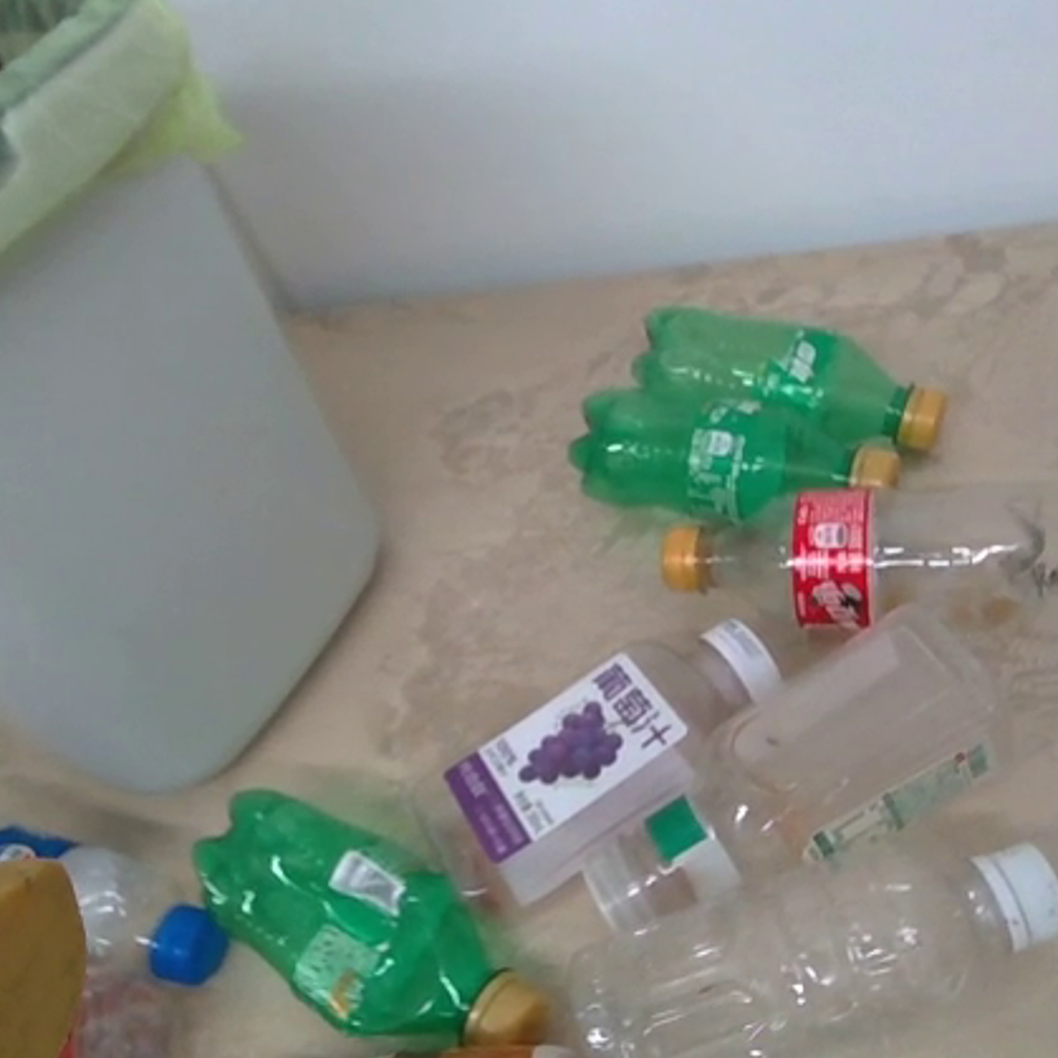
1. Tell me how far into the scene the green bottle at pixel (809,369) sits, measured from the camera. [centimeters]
49.7
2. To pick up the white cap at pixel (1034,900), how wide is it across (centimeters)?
2.1
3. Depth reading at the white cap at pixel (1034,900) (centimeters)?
31.5
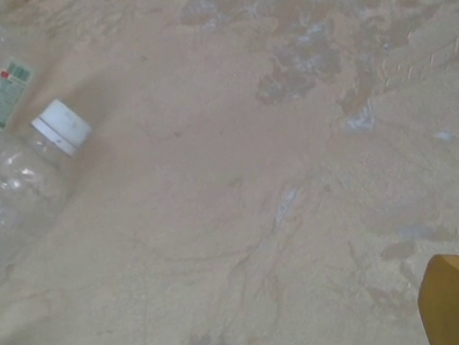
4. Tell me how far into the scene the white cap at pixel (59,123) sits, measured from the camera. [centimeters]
26.3
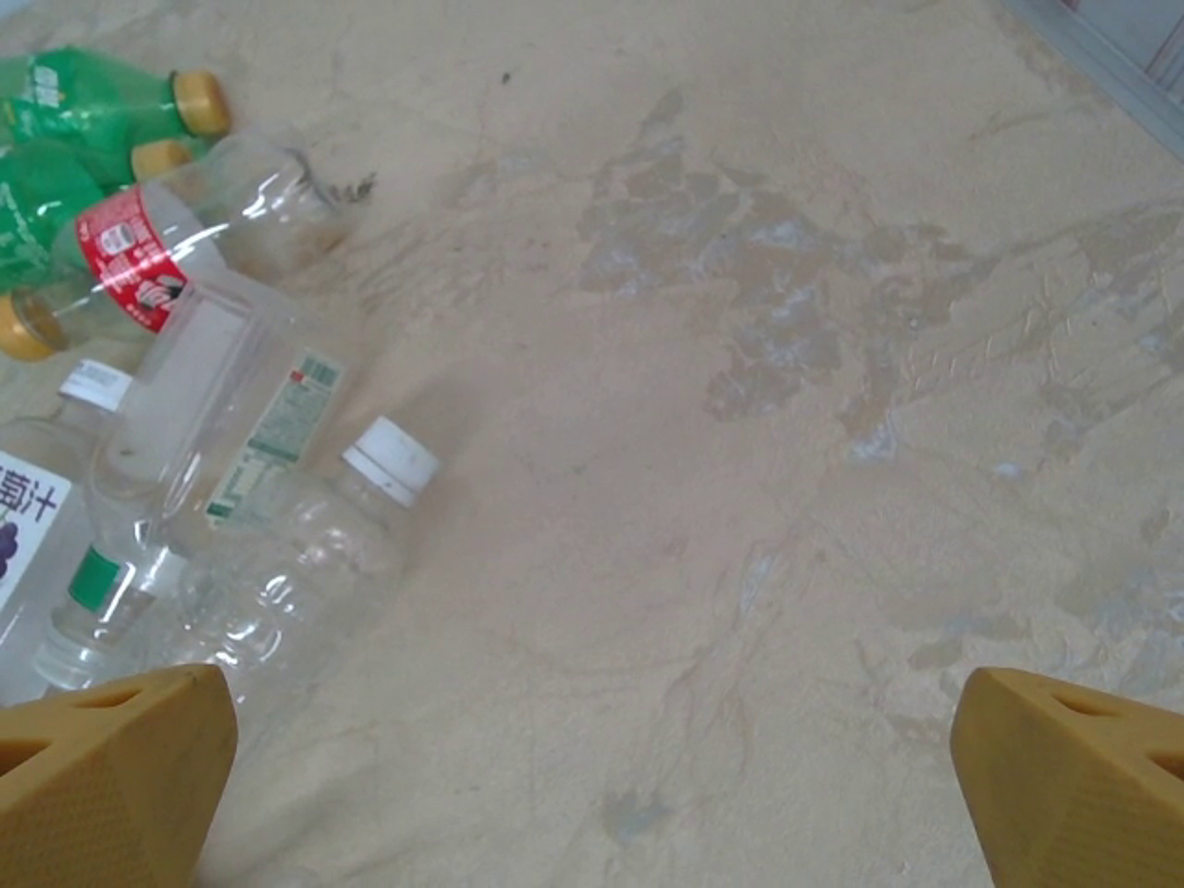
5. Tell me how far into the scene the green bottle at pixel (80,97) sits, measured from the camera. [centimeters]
35.4
